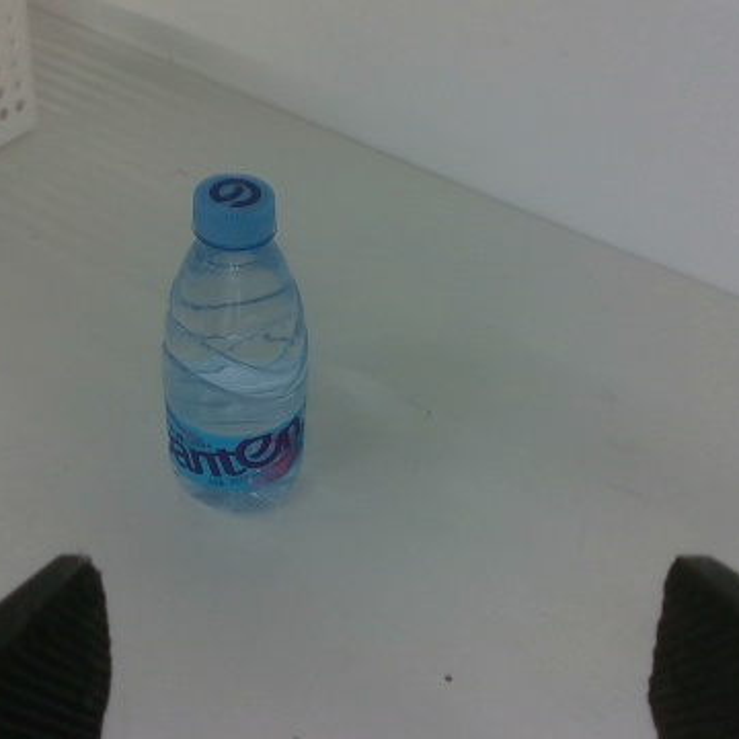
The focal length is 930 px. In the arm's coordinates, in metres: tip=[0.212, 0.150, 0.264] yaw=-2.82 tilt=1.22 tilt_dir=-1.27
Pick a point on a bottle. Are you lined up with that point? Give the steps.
Bottle: pixel (237, 327)
Going straight down, the gripper lands: below the picture
Gap right in the picture ≈ -0.043 m
Gap up in the picture ≈ 0.231 m
Picture right, in the arm's axes = (cos(yaw), sin(yaw)) = (cos(-2.82), sin(-2.82)) = (-0.949, -0.316)
Picture up, in the arm's axes = (-sin(yaw), cos(yaw)) = (0.316, -0.949)
Move = gap right × picture right + gap up × picture up = -0.043 × (-0.949, -0.316) + 0.231 × (0.316, -0.949) = (0.114, -0.206) m
Target = tip + move = (0.212, 0.150) + (0.114, -0.206) = (0.326, -0.056) m
Length of the move = √(0.114² + (-0.206)²) = 0.235 m
Lined up (within 0.02 m)? 0.235 ≥ 0.02, so no
